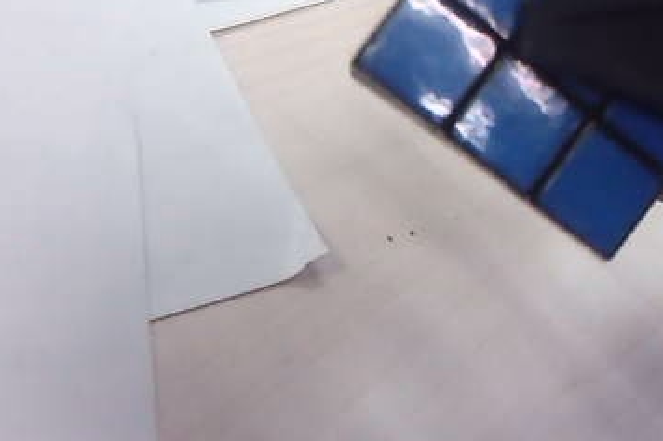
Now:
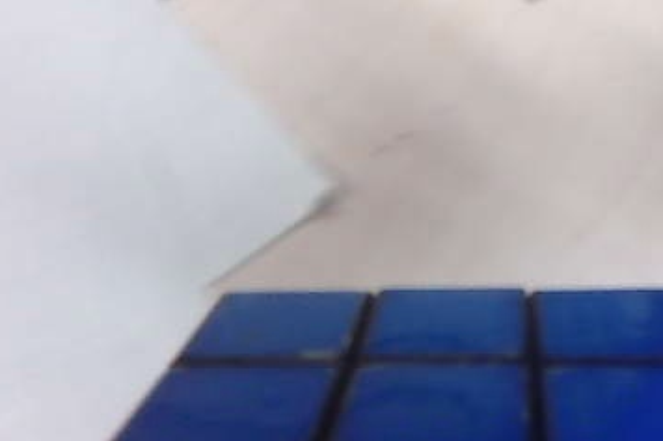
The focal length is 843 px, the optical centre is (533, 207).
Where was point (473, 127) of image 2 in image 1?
[485, 247]
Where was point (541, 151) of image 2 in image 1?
[546, 291]
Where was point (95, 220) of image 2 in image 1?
[59, 211]
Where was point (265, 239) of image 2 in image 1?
[238, 287]
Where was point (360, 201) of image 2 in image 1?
[351, 281]
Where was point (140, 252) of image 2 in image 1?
[96, 258]
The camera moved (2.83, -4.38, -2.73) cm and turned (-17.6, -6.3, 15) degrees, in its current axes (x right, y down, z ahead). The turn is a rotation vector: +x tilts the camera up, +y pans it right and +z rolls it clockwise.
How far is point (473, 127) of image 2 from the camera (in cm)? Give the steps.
In image 1: (485, 247)
Lens distortion: small
Corrected for the turn = (485, 247) rotated by (17.6, 6.3, -15) degrees = (555, -15)
Shift in y = -15 − 127 = -142 px
Pixels from centre = -15 − 207 = -222 px
Depth = (focal length × move down − pixels from centre × move ahead) / shift = (843 × (-4.38) − (-222) × (-2.73)) / (-142) = (-3692.34 − 606.06) / (-142) = -4298.4 / (-142) = 30.3 cm
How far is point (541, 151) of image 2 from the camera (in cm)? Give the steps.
In image 1: (546, 291)
Lens distortion: small
Corrected for the turn = (546, 291) rotated by (17.6, 6.3, -15) degrees = (627, 13)
Shift in y = 13 − 151 = -138 px
Pixels from centre = 13 − 207 = -194 px
Depth = (focal length × move down − pixels from centre × move ahead) / shift = (843 × (-4.38) − (-194) × (-2.73)) / (-138) = (-3692.34 − 529.62) / (-138) = -4221.96 / (-138) = 30.6 cm
